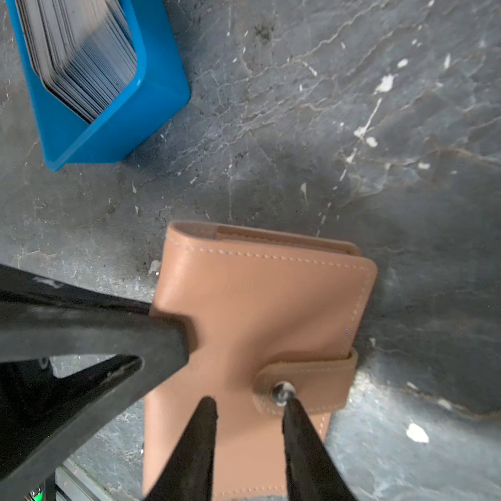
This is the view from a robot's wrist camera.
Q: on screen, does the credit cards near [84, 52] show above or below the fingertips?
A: Above.
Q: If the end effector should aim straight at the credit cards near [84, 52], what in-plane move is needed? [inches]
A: Left by 3.0 in and up by 4.2 in.
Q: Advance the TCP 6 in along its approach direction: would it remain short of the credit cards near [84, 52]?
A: No.
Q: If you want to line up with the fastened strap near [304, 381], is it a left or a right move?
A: Right.
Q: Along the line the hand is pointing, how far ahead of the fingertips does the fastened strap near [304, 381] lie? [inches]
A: About 0.5 in.
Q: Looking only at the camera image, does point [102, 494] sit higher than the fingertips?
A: No.
